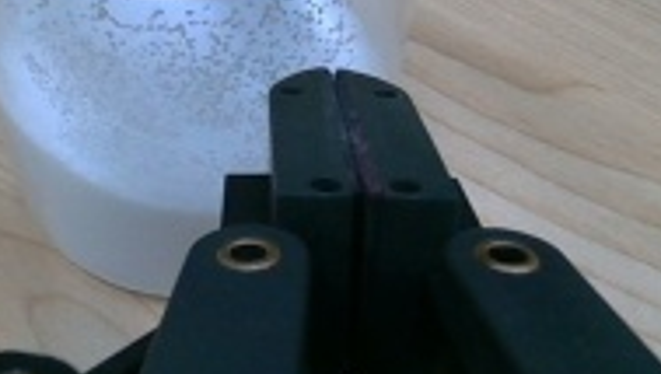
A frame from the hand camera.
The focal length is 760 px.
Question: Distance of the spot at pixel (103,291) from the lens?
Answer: Approx. 0.147 meters

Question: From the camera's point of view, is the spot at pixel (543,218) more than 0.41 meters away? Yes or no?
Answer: No

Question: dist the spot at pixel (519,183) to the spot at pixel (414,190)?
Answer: Approx. 0.097 meters

